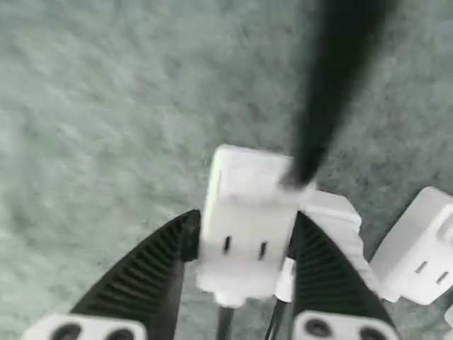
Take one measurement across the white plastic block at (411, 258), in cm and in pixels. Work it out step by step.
Physical size: about 4.5 cm
Endpoints: (411, 203), (411, 300)
Size in pixels = 300 - 203 = 97 px
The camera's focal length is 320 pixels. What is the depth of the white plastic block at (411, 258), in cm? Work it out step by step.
Depth = focal length * physical size / size in pixels = 320 * 4.5 / 97 = 14.8 cm
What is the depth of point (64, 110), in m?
0.141
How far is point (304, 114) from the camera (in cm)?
14.0
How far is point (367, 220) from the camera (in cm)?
15.6
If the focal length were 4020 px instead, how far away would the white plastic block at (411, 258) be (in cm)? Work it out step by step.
Depth = focal length * physical size / size in pixels = 4020 * 4.5 / 97 = 186.5 cm
